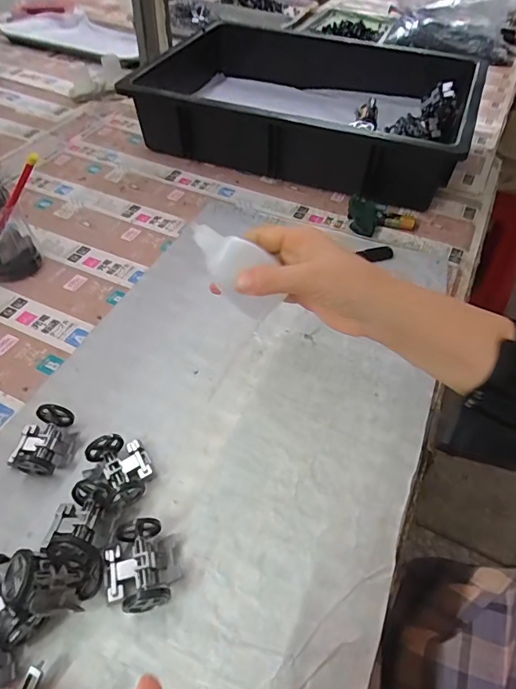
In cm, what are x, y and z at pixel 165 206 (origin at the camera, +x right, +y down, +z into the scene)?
(-11.6, -17.4, 55.8)

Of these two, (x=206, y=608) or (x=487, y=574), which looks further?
(x=487, y=574)

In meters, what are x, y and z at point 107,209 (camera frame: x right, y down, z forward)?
(-0.188, -0.169, 0.553)

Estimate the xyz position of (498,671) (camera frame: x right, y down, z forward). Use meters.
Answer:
(0.173, 0.235, 0.319)

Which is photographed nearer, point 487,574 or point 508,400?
point 508,400

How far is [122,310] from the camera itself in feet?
1.445

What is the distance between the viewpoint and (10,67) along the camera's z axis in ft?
2.680

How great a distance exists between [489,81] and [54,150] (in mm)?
834

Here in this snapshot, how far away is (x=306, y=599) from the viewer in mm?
273

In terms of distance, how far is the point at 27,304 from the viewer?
0.445m

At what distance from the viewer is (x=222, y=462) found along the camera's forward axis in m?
0.333

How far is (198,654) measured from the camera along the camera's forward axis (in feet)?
0.827

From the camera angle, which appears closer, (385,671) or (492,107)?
(385,671)

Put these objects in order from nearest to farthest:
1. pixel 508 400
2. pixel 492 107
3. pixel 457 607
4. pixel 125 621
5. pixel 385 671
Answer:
pixel 125 621 → pixel 508 400 → pixel 385 671 → pixel 457 607 → pixel 492 107

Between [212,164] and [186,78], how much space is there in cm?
24.8

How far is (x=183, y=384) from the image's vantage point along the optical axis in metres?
0.380

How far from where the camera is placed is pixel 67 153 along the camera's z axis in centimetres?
63.6

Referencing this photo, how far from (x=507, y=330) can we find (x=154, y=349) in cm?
28.5

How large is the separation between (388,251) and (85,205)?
37.2 cm

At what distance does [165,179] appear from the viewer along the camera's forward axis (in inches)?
23.63

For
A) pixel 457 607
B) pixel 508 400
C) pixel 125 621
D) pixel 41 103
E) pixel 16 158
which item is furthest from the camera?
pixel 41 103

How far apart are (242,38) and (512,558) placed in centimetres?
111.9

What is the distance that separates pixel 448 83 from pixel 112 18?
1018 mm
